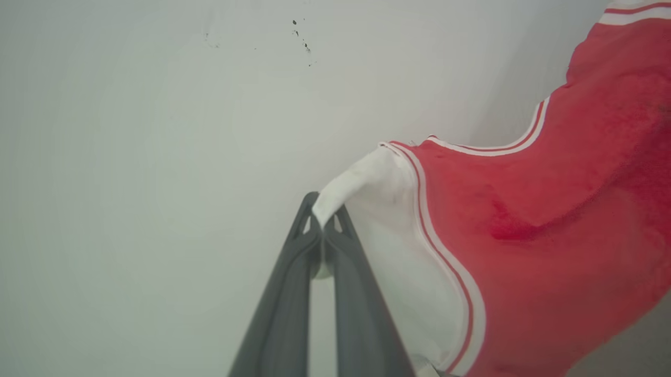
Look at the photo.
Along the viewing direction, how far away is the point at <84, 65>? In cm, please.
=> 24.7 centimeters.
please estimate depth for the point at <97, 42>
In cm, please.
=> 24.4 centimeters.
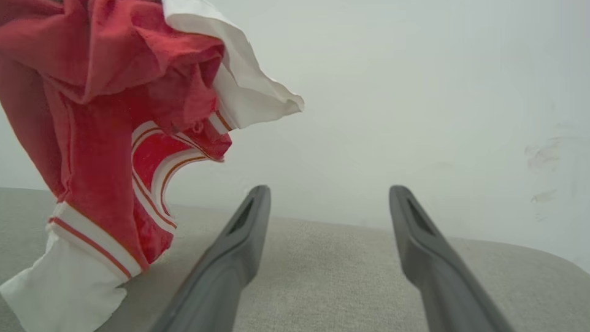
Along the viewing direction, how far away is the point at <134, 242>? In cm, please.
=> 26.8 centimeters.
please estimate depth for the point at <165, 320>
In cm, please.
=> 6.4 centimeters.
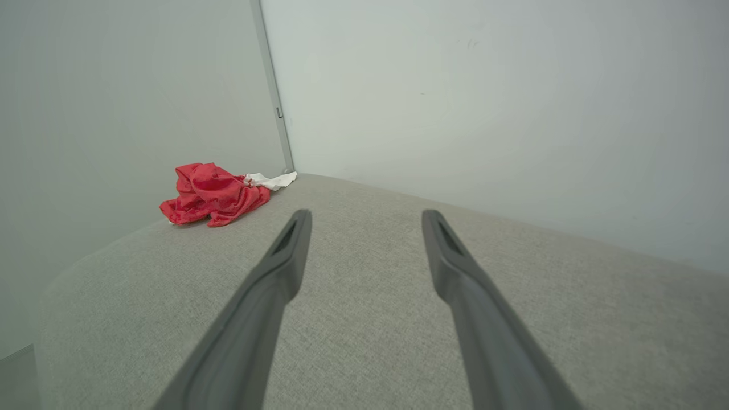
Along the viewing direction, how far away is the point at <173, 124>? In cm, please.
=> 74.2 centimeters.
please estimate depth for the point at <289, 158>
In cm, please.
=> 106.0 centimeters.
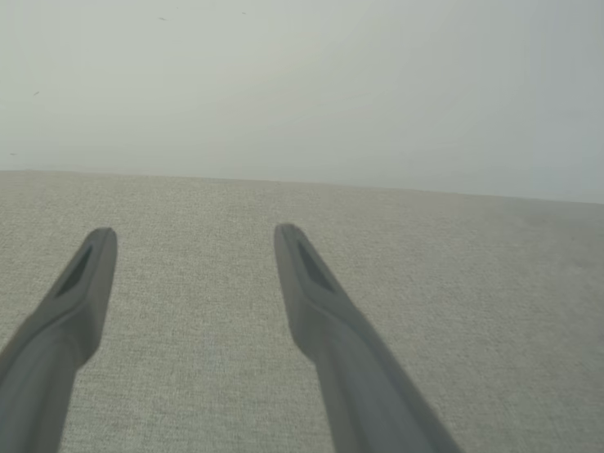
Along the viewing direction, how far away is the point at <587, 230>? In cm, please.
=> 48.2 centimeters.
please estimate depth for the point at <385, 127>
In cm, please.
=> 68.1 centimeters.
